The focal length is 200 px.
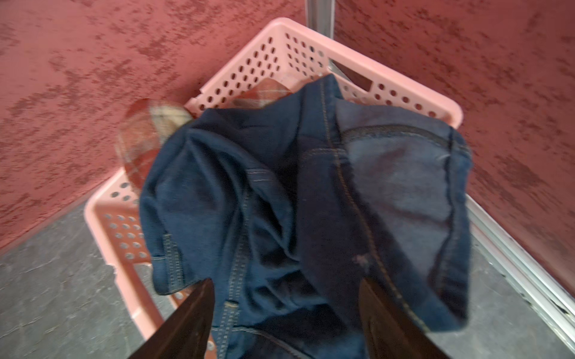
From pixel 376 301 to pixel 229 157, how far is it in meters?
0.148

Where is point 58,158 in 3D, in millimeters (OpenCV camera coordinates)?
(-330, -22, 297)

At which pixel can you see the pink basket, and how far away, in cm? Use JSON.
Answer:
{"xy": [280, 46], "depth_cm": 30.1}

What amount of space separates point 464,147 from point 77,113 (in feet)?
1.415

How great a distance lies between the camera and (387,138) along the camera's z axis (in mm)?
172

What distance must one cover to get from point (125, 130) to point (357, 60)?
26.5cm

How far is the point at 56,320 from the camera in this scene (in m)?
0.281

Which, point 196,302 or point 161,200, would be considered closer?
point 196,302

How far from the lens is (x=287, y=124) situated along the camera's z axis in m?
0.246

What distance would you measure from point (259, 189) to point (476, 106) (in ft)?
0.793

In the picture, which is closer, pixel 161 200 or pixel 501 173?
pixel 161 200

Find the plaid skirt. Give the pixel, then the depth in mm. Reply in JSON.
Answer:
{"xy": [140, 140], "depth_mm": 211}

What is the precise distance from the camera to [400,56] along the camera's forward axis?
0.860ft

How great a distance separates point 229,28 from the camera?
0.293 meters

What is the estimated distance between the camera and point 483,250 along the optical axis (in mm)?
229

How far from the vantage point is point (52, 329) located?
0.278 meters

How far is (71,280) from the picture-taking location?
29.7 cm

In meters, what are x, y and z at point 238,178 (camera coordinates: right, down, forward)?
(-0.040, 0.004, 0.181)

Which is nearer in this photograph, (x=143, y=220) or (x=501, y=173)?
(x=143, y=220)
